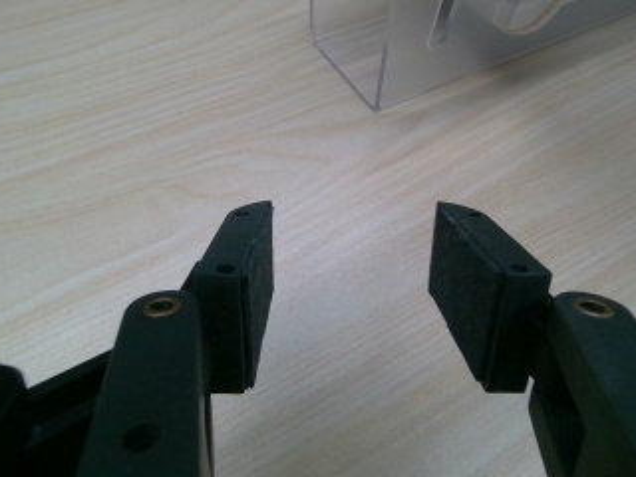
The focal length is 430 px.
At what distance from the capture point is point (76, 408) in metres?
0.066

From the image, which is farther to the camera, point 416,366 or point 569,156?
point 569,156

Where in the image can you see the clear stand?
(382, 70)

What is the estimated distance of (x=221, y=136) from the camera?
20.2 centimetres

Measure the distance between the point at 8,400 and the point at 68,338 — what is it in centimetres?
10.6

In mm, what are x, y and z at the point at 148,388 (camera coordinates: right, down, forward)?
(-22, 20, 57)

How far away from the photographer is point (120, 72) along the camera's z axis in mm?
225

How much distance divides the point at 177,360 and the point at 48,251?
5.37 inches

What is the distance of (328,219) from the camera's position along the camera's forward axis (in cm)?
17.8

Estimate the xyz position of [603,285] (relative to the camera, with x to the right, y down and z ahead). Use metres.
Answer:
(0.111, 0.018, 0.164)

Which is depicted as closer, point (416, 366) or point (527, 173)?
point (416, 366)

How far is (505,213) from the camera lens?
0.181m

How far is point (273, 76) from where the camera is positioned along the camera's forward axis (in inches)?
8.85

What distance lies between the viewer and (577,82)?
226 millimetres

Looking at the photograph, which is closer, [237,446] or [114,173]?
[237,446]

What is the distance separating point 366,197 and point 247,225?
0.310 ft

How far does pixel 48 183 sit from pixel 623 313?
0.206 meters

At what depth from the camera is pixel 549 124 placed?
0.209 meters
